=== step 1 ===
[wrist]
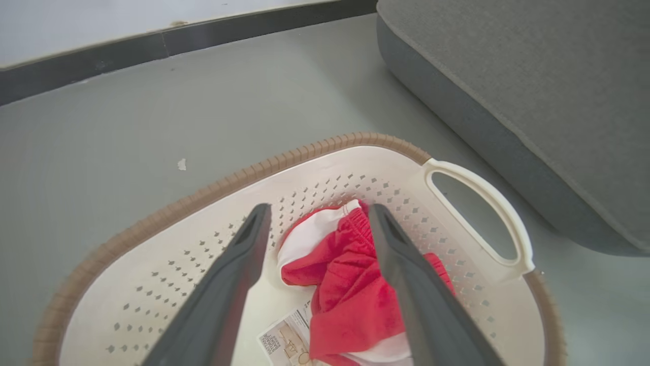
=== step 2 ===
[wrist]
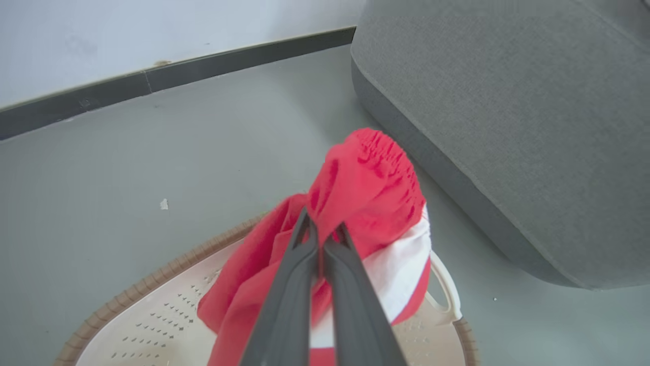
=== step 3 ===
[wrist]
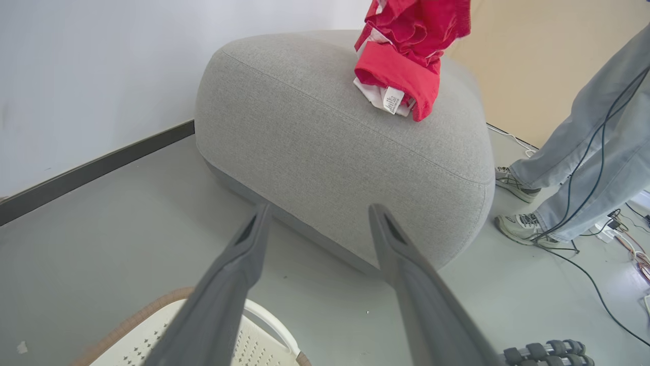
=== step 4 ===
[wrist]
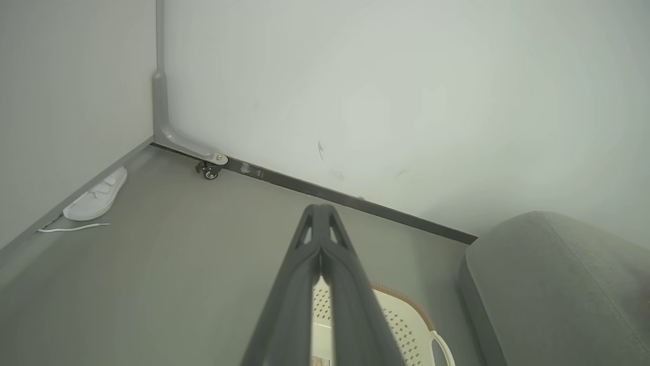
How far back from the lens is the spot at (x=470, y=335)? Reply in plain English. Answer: The z-distance from the camera to the spot at (x=470, y=335) is 0.601 meters.
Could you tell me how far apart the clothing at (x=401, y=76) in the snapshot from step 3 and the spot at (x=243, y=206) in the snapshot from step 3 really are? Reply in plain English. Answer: The Euclidean distance from the clothing at (x=401, y=76) in the snapshot from step 3 to the spot at (x=243, y=206) in the snapshot from step 3 measures 0.425 meters.
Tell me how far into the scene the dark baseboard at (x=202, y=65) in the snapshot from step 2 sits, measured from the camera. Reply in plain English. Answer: Measured from the camera, the dark baseboard at (x=202, y=65) in the snapshot from step 2 is 0.470 meters away.
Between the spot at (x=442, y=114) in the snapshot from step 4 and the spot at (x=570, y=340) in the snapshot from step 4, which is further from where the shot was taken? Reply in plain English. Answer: Of the spot at (x=570, y=340) in the snapshot from step 4 and the spot at (x=442, y=114) in the snapshot from step 4, the one with the larger depth is the spot at (x=442, y=114) in the snapshot from step 4.
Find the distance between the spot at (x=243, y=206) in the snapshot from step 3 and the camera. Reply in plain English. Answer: The camera depth at the spot at (x=243, y=206) in the snapshot from step 3 is 0.570 meters.
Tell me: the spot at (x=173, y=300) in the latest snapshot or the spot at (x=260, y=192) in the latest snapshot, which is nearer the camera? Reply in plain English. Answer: In the comparison between the spot at (x=173, y=300) in the latest snapshot and the spot at (x=260, y=192) in the latest snapshot, the closer to the camera is the spot at (x=173, y=300) in the latest snapshot.
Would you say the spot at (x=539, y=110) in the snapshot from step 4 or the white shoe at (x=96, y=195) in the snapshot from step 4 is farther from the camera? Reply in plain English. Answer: In terms of distance to the camera, between the spot at (x=539, y=110) in the snapshot from step 4 and the white shoe at (x=96, y=195) in the snapshot from step 4 the larger belongs to the spot at (x=539, y=110) in the snapshot from step 4.
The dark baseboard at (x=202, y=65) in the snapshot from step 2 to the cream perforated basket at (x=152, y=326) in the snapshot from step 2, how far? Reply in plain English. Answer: The estimated distance from the cream perforated basket at (x=152, y=326) in the snapshot from step 2 to the dark baseboard at (x=202, y=65) in the snapshot from step 2 is 0.437 meters.
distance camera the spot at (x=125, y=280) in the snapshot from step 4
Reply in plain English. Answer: From the lens, the spot at (x=125, y=280) in the snapshot from step 4 is about 0.449 meters away.
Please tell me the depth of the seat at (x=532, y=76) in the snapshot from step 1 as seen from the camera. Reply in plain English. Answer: Looking through the camera, the seat at (x=532, y=76) in the snapshot from step 1 is about 0.273 meters away.
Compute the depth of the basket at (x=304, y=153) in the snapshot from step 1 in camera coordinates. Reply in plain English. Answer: The picture puts the basket at (x=304, y=153) in the snapshot from step 1 at a depth of 0.187 meters.
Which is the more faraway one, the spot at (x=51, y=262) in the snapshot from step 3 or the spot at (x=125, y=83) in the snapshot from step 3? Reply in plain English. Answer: When the spot at (x=51, y=262) in the snapshot from step 3 and the spot at (x=125, y=83) in the snapshot from step 3 are compared by camera distance, the farther is the spot at (x=125, y=83) in the snapshot from step 3.
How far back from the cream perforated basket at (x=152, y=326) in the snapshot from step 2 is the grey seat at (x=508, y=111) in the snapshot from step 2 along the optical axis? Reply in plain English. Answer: From the viewpoint, the grey seat at (x=508, y=111) in the snapshot from step 2 is farther than the cream perforated basket at (x=152, y=326) in the snapshot from step 2 by approximately 0.067 meters.
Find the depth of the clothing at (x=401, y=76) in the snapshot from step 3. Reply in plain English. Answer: Measured from the camera, the clothing at (x=401, y=76) in the snapshot from step 3 is 0.331 meters away.
